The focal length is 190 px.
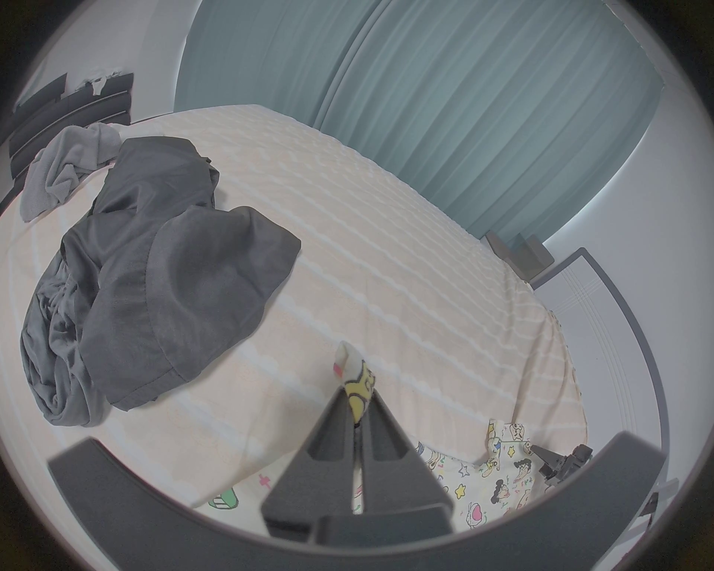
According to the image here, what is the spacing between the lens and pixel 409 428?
0.680 feet

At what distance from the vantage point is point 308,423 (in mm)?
166

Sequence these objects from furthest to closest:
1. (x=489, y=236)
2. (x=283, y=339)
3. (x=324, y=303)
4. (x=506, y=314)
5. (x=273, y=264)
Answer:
(x=489, y=236) → (x=506, y=314) → (x=324, y=303) → (x=273, y=264) → (x=283, y=339)

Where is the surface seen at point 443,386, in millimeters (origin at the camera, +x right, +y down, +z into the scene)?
(141, 162, 272)

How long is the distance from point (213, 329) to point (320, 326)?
0.414 feet

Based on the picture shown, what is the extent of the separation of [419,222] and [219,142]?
25.59 inches

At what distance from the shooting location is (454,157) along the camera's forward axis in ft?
3.083

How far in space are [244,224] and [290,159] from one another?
0.396m

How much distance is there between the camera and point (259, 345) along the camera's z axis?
0.630 feet

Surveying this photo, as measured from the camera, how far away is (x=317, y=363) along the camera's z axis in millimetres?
211

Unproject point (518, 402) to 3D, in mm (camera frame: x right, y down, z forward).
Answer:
(378, 271, 321)

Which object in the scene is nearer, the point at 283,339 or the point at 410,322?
the point at 283,339

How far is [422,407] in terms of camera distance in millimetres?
234

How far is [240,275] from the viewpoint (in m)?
0.191

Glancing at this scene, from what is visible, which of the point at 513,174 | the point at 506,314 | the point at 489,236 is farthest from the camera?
the point at 489,236

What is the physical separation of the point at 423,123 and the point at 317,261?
3.746 ft

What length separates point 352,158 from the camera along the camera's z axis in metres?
0.707

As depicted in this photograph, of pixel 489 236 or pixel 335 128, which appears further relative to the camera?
pixel 489 236

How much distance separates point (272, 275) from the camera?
0.228m

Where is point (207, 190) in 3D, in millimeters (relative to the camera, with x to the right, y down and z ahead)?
(-177, -114, 180)

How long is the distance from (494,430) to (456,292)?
32.6cm

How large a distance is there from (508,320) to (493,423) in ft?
1.253

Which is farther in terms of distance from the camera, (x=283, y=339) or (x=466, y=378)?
(x=466, y=378)
